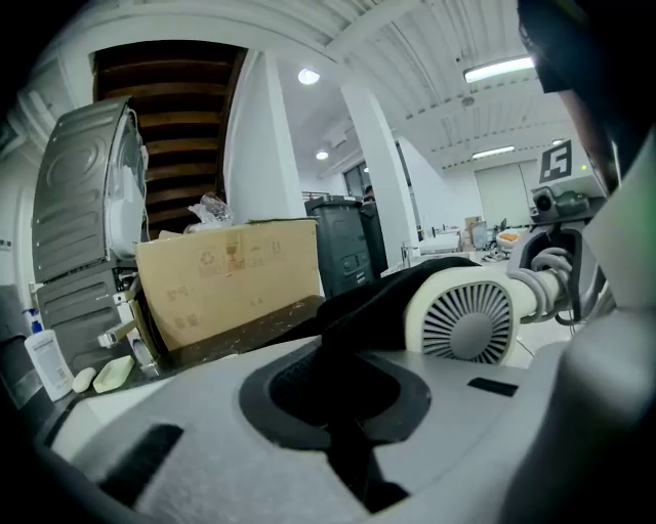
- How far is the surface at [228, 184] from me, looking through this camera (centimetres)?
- 170.1 cm
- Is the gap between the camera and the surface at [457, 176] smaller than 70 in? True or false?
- False
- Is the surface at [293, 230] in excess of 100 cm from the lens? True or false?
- False
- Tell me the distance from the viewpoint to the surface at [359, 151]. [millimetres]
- 4673 mm
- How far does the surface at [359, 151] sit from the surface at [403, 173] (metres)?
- 4.643 m
